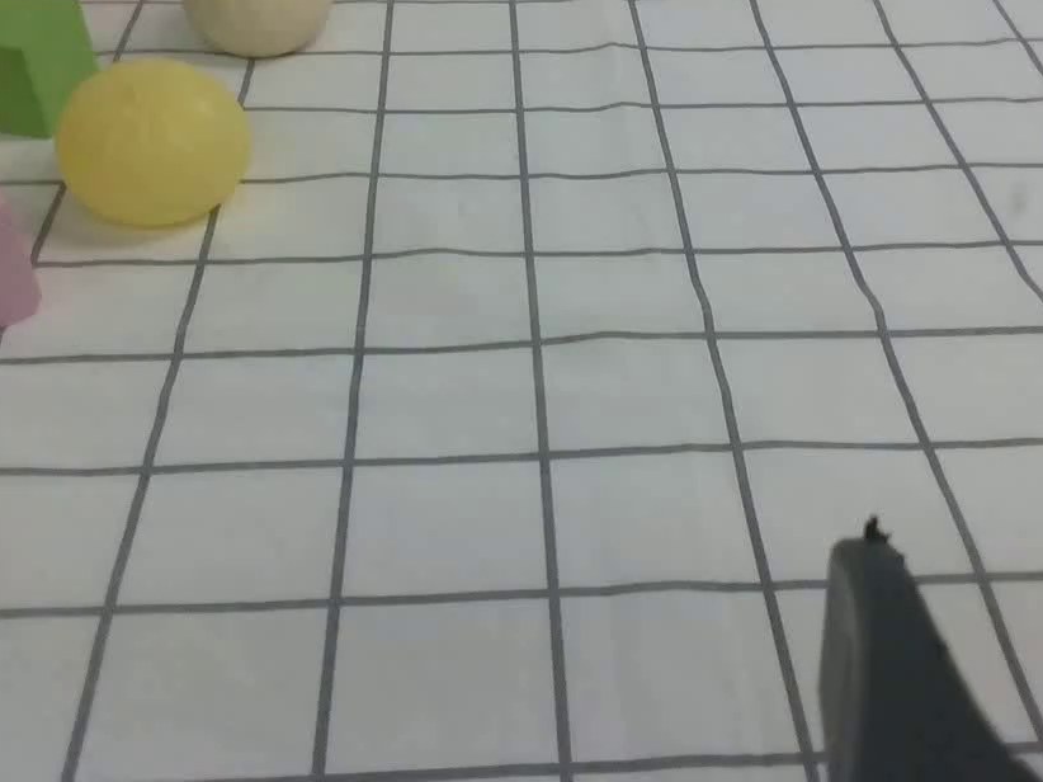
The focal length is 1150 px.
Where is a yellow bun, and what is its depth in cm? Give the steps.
Location: (155, 123)
Edges: (152, 60), (152, 226)
Size in pixels = 226 - 60 = 166 px
True size ≈ 4.9 cm
Distance = focal length · true size / size in pixels = 1150 · 4.9 / 166 = 33.9 cm
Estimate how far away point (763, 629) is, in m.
0.248
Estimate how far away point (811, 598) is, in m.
0.253
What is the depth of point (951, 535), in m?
0.266
